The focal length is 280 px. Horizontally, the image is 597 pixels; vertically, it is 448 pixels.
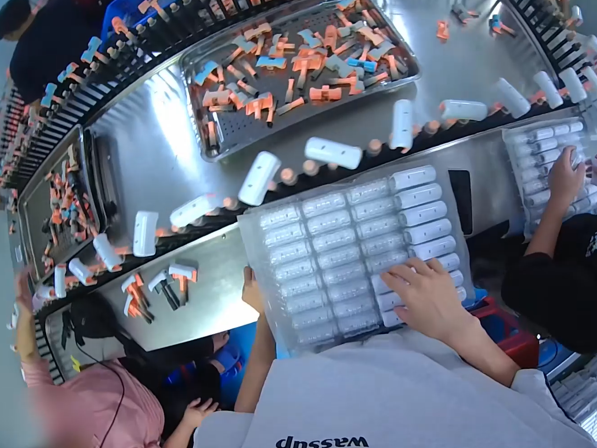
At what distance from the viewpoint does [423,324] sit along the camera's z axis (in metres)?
0.340

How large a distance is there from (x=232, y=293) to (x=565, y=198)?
79.7cm

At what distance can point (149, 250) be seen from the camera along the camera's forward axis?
43.6 cm

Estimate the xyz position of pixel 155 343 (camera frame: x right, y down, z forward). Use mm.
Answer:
(-461, 361, 727)

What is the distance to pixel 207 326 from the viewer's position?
27.09 inches

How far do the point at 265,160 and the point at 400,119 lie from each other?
20.4 centimetres

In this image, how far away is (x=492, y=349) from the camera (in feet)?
0.963

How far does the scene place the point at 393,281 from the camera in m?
0.413

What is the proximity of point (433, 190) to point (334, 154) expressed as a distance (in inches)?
7.45

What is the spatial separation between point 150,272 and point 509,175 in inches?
39.84

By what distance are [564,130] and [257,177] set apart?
823 mm

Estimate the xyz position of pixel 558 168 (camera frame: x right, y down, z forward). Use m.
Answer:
(0.514, -0.119, 0.366)

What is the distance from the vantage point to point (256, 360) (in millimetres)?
491

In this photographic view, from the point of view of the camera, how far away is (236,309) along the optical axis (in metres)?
0.672

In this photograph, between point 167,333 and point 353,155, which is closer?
point 353,155

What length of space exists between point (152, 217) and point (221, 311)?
340 millimetres

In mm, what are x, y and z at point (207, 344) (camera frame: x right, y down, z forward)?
(-454, 567, 1194)

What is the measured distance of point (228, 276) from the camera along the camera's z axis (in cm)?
67.9

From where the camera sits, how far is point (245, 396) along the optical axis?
16.65 inches
